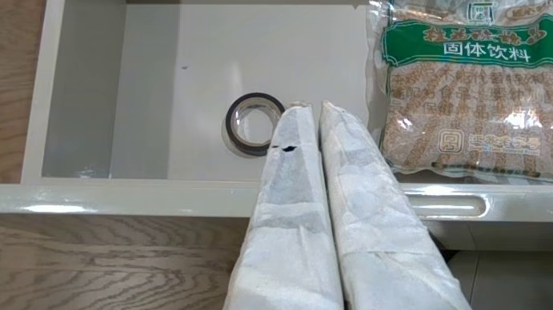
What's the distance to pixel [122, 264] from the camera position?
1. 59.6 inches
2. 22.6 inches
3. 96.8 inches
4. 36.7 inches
4
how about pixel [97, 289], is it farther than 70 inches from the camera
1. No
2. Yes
1
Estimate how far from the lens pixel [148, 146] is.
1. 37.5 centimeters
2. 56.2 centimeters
2
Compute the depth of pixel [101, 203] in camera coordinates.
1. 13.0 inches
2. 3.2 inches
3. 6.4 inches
1
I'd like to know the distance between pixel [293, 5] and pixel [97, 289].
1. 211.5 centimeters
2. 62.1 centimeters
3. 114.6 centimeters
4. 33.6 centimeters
2
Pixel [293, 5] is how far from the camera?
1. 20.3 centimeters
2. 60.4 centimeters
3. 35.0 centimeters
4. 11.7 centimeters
2
